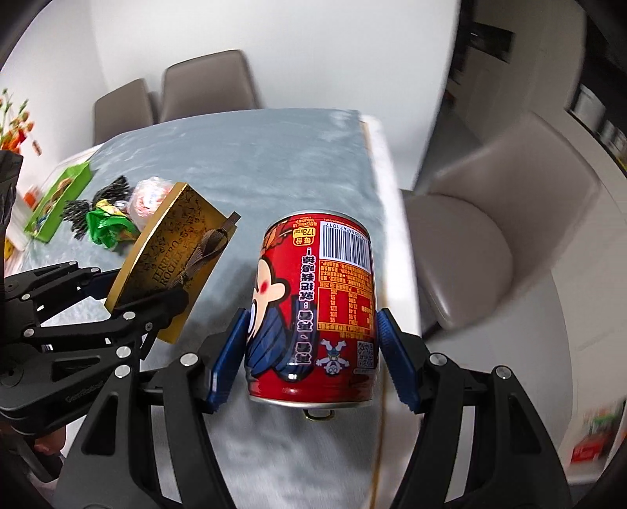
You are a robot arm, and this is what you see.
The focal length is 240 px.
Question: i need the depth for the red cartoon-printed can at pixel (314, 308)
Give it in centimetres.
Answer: 9.1 centimetres

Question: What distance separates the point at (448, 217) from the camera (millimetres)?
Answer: 705 millimetres

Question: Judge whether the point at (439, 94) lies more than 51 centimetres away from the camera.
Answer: yep

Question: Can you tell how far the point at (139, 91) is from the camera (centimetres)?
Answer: 69.8 centimetres

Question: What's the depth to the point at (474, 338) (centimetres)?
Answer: 89.4 centimetres

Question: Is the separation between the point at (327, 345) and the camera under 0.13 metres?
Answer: yep

